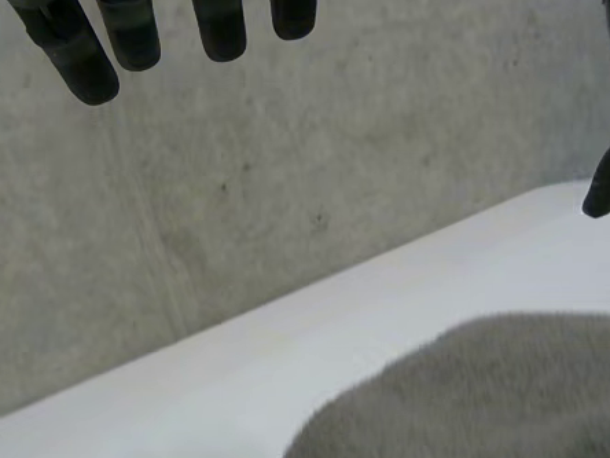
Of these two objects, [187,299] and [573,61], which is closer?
[187,299]

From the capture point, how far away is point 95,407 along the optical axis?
515mm

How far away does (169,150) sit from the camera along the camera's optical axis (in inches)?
24.17

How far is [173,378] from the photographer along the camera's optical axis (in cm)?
53.8

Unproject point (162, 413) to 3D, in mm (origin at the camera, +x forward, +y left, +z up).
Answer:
(484, 129, -167)

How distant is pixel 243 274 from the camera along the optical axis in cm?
65.2

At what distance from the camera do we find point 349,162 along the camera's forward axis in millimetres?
715

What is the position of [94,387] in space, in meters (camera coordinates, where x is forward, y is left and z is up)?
(0.556, 0.219, -0.164)

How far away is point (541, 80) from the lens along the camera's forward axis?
0.867 meters

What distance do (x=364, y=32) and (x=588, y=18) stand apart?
1.434 feet

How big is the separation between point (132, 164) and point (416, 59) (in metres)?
0.420

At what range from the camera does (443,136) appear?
2.567 feet

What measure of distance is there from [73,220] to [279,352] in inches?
10.21

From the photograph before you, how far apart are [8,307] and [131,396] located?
15.6cm

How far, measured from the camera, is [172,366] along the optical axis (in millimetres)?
563

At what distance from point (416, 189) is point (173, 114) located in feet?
1.143

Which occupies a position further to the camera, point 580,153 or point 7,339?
point 580,153

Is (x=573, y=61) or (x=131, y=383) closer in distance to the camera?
(x=131, y=383)

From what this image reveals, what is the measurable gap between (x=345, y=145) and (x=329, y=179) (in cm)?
5.3

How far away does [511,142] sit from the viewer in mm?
841

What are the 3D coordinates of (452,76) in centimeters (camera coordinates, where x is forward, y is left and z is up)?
(78.9, -21.6, 22.3)
